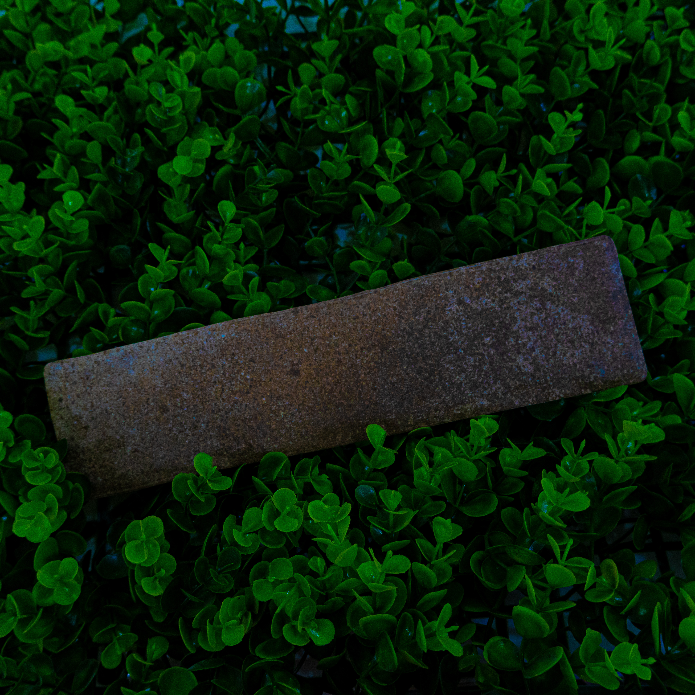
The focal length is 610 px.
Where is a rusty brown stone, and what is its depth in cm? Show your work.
Position in the image: (350, 366)
Edges: (58, 428), (629, 307)
Span in the image = sqrt((629 - 58)**2 + (428 - 307)**2) = 584 px
Actual span ~ 22.5 cm
Distance = focal length * actual span / span in the image = 610 * 22.5 / 584 = 23.5 cm
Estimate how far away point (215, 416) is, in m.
0.236
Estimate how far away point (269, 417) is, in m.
0.236
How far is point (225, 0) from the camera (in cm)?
26.9
